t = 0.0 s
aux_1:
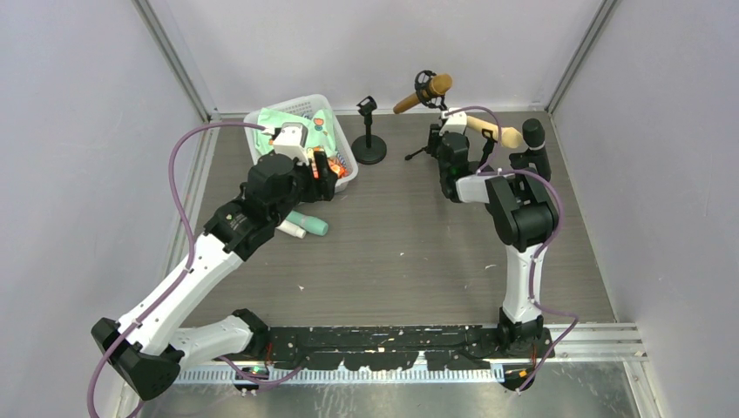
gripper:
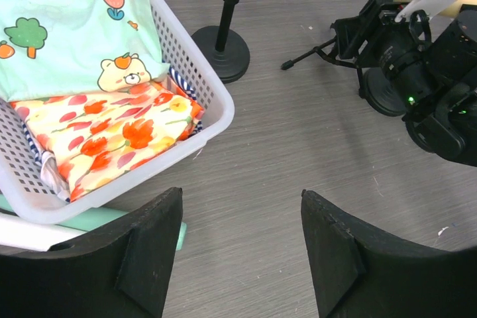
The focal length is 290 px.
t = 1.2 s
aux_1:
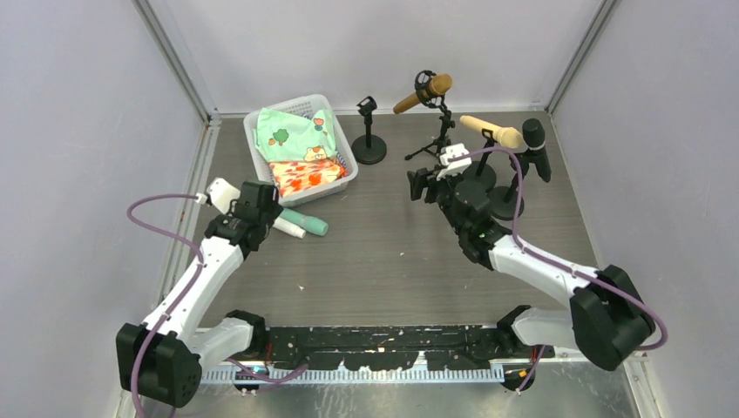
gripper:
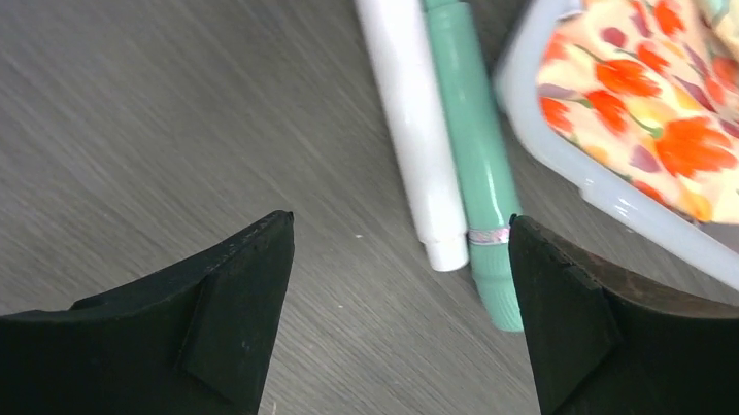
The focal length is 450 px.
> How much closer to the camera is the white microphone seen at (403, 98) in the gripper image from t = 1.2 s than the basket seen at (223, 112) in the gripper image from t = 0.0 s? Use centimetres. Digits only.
11.5
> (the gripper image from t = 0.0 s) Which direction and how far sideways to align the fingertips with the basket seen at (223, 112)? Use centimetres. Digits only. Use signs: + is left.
2.5
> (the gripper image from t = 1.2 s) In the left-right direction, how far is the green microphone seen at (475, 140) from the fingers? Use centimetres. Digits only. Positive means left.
-4.2
